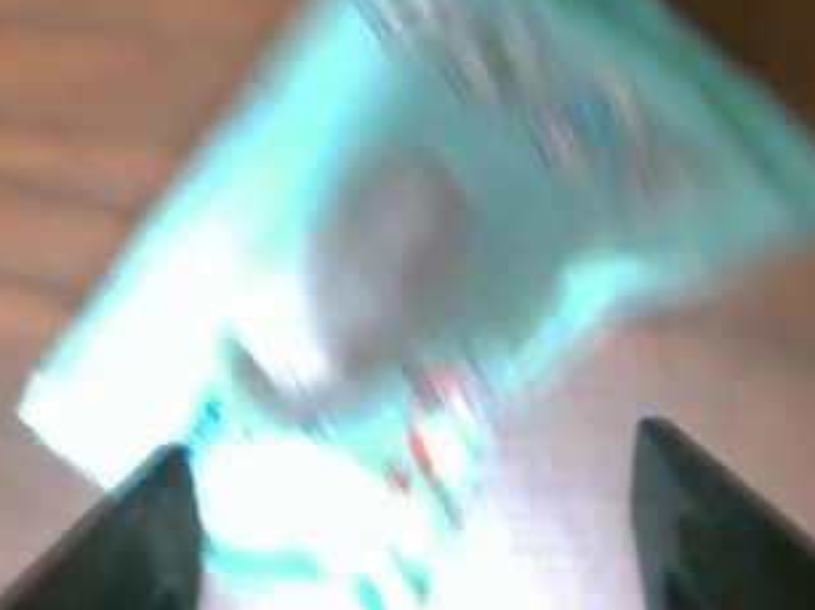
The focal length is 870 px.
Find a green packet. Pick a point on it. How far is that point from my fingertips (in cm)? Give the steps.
Where the fingertips would meet: pixel (392, 513), depth ≈ 9.5 cm
Green packet: pixel (494, 169), depth ≈ 12.9 cm
Ahead = object depth - fingertip depth = 12.9 - 9.5 = 3.4 cm
Right of the fingertips ≈ 1.5 cm
Down from the fingertips ≈ -3.9 cm
Distance = √(ahead² + right² + down²) = √(3.4² + 1.5² + (-3.9)²) = 5.4 cm
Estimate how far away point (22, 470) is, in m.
0.166
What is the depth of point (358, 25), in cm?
13.1
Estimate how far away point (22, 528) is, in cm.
16.7
